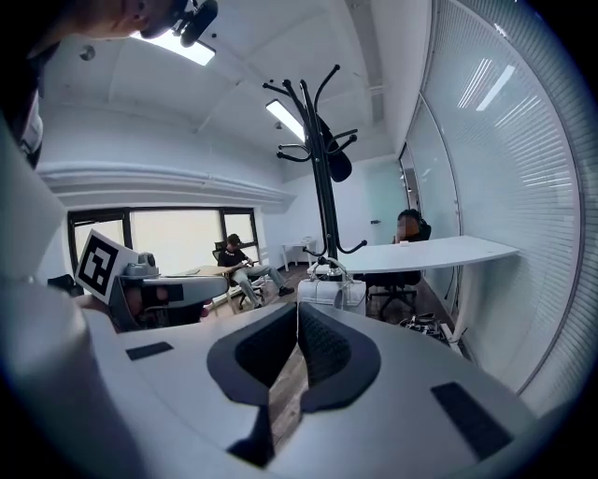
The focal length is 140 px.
<question>depth check: the rack pole at [322, 168] vs the bag at [329, 291], which is farther</question>
<answer>The rack pole.</answer>
<question>Which is nearer in depth, the spot at pixel [234, 156] or the spot at pixel [187, 131]?</question>
<answer>The spot at pixel [187, 131].</answer>
<question>I'm trying to figure out if the spot at pixel [360, 270] or the spot at pixel [257, 179] is closer to the camera. Which?</question>
<answer>The spot at pixel [360, 270].</answer>
<question>Guess how far the spot at pixel [226, 137] is from the lens. Report lengths in m.</question>
<answer>Approx. 2.44 m.</answer>
<question>Is it the spot at pixel [263, 280] or the spot at pixel [206, 195] that's farther from the camera?</question>
<answer>The spot at pixel [263, 280].</answer>
<question>Between the bag at [329, 291] and the spot at pixel [263, 280], how far is it? Report lengths in m.</question>
<answer>Approx. 2.73 m.</answer>
<question>If I drew a straight line from the rack pole at [322, 168] to the spot at pixel [234, 156], how long would it be? Report lengths in m.</question>
<answer>Approx. 3.04 m.</answer>
